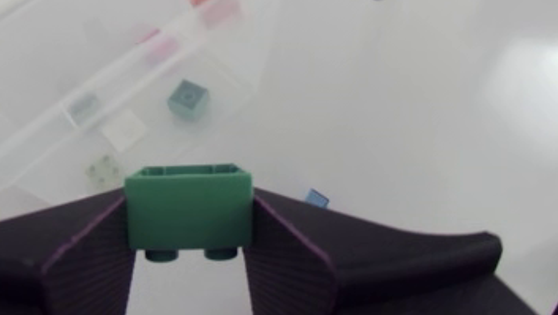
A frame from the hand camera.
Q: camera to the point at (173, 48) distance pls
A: 18.6 cm.
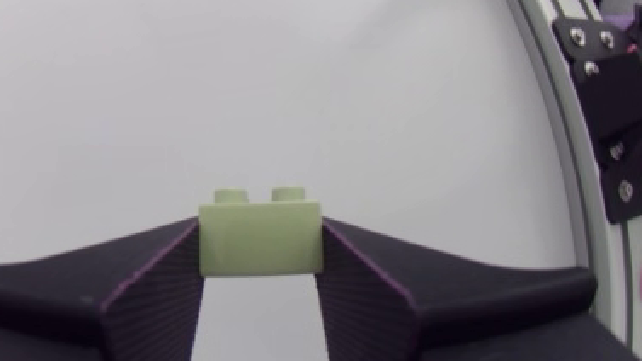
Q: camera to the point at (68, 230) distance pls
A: 21.4 cm.
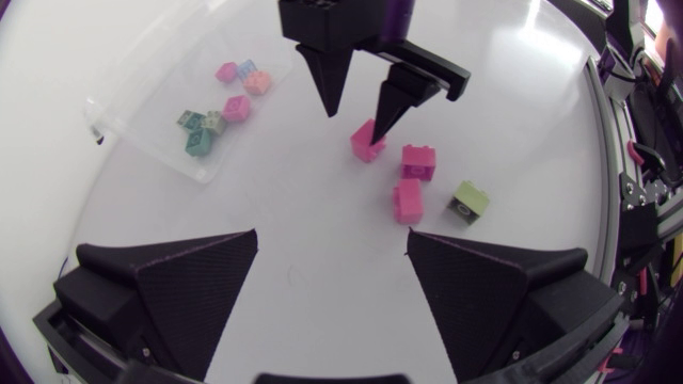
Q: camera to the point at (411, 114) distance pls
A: 26.8 cm.
